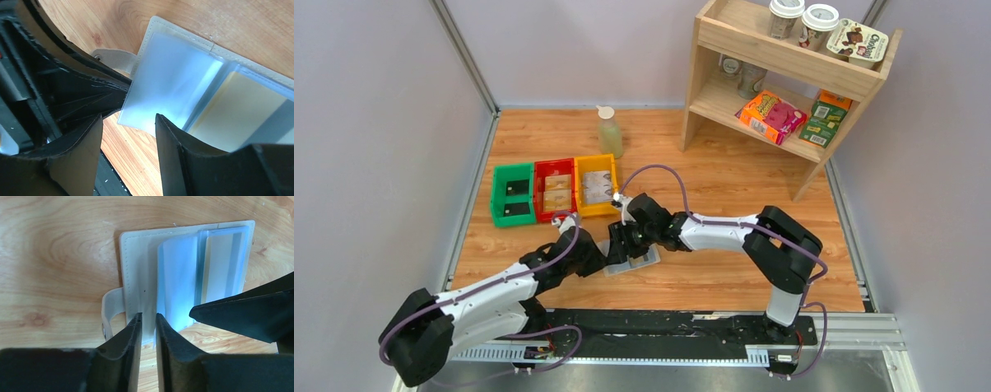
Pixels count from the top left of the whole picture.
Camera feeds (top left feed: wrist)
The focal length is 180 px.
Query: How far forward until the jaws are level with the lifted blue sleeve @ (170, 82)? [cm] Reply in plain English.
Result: Along the gripper's pointing direction, the lifted blue sleeve @ (170, 82) lies ahead of the fingertips by 2.1 centimeters.
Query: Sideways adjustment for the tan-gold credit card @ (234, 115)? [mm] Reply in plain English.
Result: Taken left-right from the claw, the tan-gold credit card @ (234, 115) is located 84 millimeters right.
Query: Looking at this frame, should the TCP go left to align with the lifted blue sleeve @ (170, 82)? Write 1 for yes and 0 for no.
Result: 0
